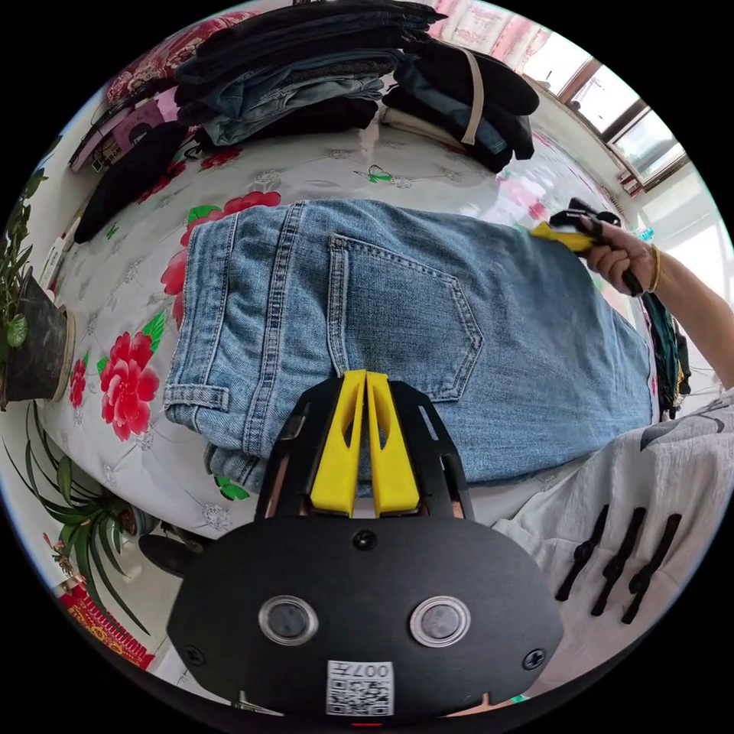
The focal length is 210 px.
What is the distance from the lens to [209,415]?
0.473ft

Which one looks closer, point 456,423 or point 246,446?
point 246,446

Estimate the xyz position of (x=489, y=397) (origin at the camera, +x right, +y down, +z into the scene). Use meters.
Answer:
(0.138, 0.026, 0.225)

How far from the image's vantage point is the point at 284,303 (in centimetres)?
18.5

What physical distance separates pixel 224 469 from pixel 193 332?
0.13 metres

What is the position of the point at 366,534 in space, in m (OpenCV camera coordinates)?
(-0.001, 0.044, 0.050)

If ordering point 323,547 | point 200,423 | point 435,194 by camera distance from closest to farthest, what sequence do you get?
point 323,547
point 200,423
point 435,194

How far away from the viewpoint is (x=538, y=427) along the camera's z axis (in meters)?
0.23

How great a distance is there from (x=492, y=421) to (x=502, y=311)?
0.14 meters

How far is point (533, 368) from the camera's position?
0.795 ft

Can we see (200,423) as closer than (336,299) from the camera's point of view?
Yes

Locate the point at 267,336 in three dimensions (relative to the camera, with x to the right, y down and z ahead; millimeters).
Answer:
(-91, -34, 179)

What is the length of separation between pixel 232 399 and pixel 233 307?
8.5 cm

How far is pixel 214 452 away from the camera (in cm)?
15.2

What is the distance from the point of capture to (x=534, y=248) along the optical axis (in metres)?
0.25

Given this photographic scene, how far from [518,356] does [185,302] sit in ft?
1.27

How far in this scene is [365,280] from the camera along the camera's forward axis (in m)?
0.20

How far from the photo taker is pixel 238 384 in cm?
16.4

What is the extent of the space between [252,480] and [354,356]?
14.3cm

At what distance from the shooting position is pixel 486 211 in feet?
1.03

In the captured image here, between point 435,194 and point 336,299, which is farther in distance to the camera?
point 435,194

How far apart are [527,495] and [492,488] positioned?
0.281 feet

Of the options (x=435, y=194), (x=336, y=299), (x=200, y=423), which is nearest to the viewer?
(x=200, y=423)
